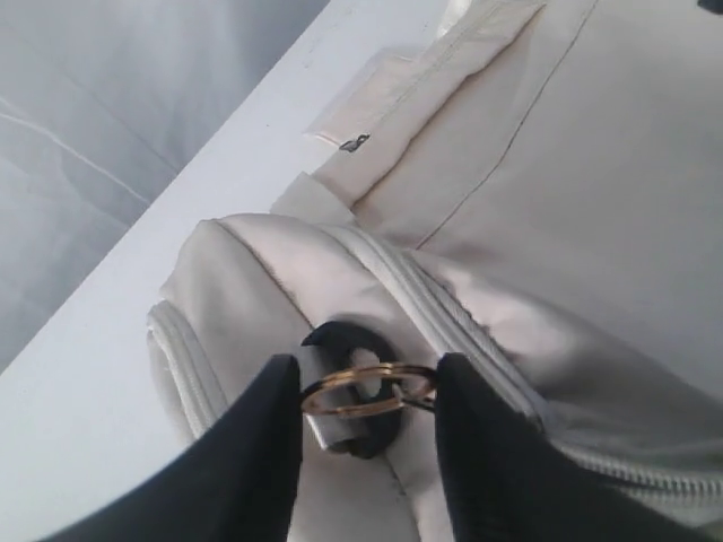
please estimate depth for point x=241, y=112
Answer in mm.
Answer: About 579 mm.
what is distance between point x=235, y=31 and point x=705, y=287
Answer in mm.
Answer: About 527 mm.
Along the viewing direction, how far away is point x=427, y=114, in mm?
Answer: About 349 mm.
